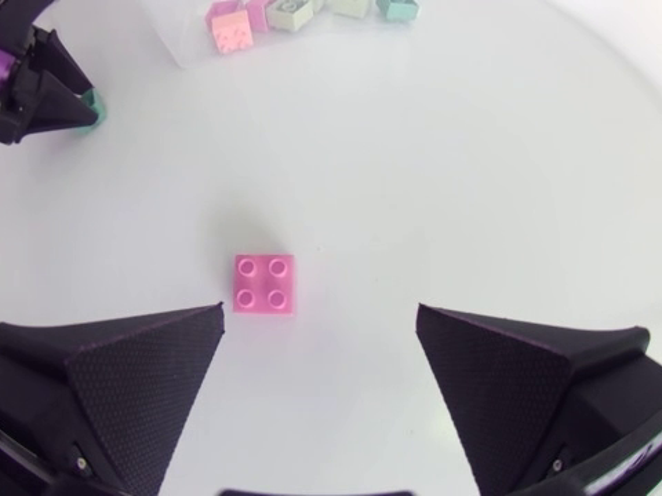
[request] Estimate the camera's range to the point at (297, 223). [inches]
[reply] around 7.4 inches
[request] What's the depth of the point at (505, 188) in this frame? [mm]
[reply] around 195 millimeters
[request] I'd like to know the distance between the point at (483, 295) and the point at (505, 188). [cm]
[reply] around 8.0 centimeters
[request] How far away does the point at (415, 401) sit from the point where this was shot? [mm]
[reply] around 158 millimeters
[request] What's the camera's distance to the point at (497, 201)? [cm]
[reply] around 19.2 centimeters
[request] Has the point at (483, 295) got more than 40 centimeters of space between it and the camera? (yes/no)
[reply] no
